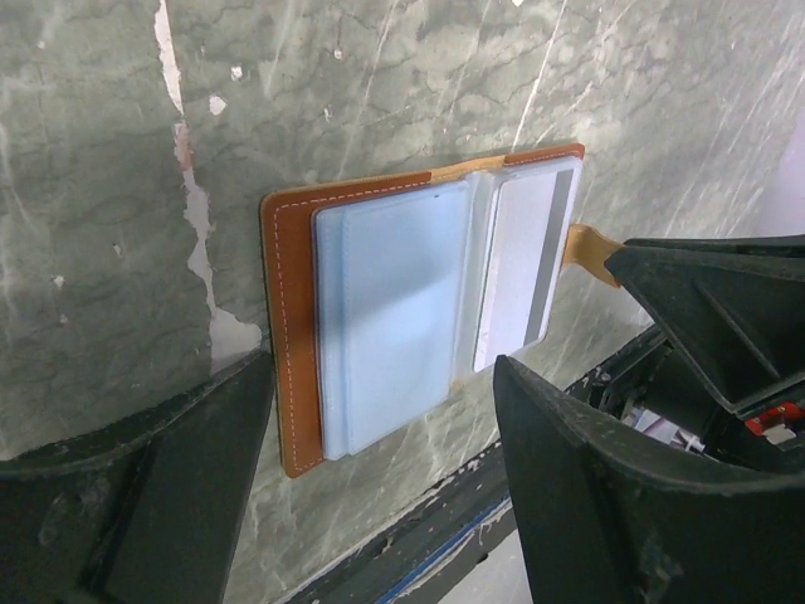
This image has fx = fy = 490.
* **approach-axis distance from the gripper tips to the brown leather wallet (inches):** 0.8
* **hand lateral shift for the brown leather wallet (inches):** left: 1.3
